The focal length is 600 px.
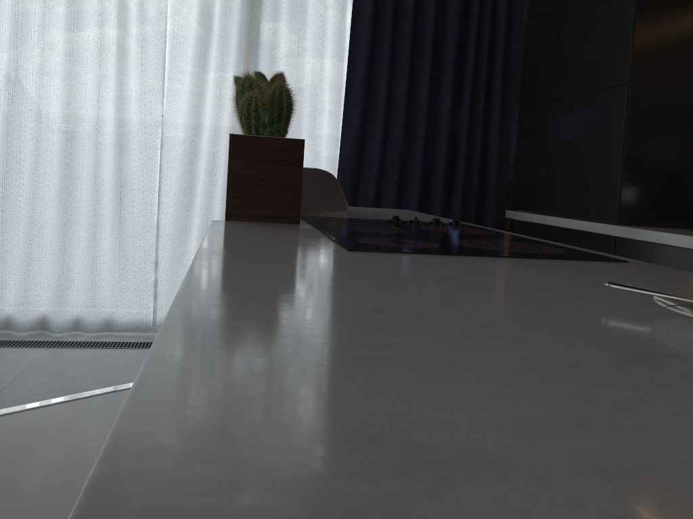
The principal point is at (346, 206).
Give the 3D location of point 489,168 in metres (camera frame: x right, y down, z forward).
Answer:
(0.80, -0.21, 3.34)

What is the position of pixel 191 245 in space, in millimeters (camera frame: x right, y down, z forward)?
(-810, 206, 3119)

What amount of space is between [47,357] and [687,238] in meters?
2.61

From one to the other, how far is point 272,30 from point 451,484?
3083 millimetres

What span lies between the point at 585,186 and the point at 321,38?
5.01ft

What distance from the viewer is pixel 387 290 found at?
2.09ft

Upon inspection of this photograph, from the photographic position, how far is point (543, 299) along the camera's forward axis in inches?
25.4

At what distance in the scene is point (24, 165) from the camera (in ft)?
9.71

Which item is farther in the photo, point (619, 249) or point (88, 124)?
point (88, 124)

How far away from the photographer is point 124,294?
3043 mm

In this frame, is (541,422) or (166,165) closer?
(541,422)

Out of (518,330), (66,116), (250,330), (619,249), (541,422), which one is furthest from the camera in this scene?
(66,116)

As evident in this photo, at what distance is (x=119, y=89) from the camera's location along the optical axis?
2.95 meters

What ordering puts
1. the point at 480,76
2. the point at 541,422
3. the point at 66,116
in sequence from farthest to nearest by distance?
the point at 480,76, the point at 66,116, the point at 541,422

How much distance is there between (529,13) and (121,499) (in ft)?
11.1

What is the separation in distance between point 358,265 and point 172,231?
8.13 ft

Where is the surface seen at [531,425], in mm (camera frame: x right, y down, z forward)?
(92, 109, 296)

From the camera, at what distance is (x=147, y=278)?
10.1 ft

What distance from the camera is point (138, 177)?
3057mm

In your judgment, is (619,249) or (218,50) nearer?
(619,249)

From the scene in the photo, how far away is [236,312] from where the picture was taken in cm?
49

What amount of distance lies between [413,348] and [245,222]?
1.01 meters

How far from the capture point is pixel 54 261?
2998mm
